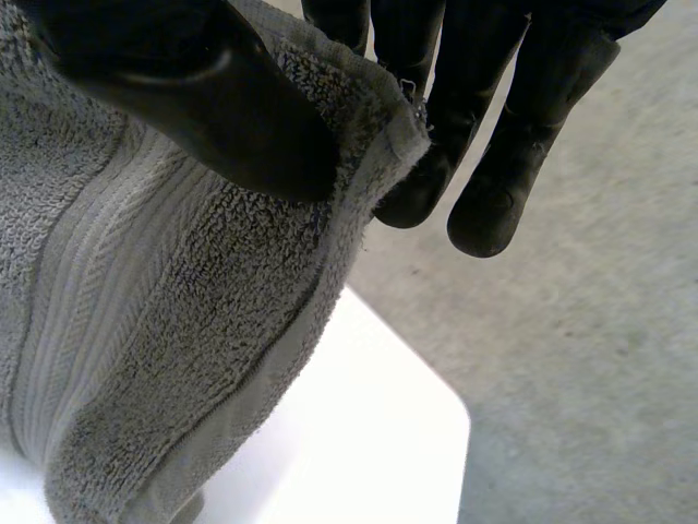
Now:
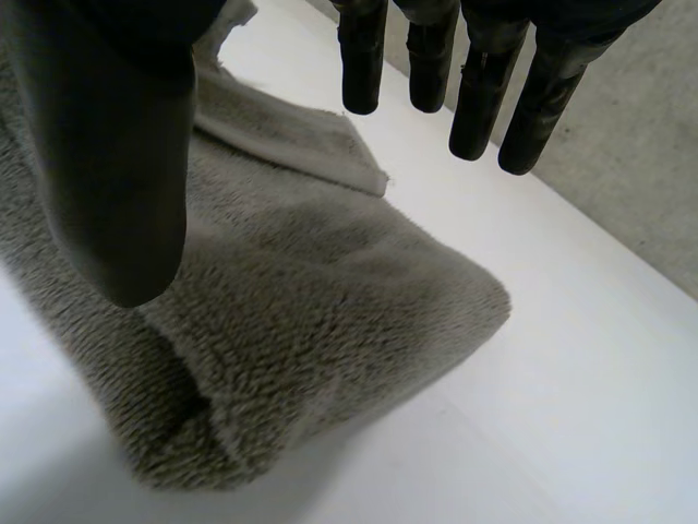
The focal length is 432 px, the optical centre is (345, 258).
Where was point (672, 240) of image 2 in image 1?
[395, 299]
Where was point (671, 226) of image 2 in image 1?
[394, 288]
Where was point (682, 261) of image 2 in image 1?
[402, 316]
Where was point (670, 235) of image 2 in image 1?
[393, 295]
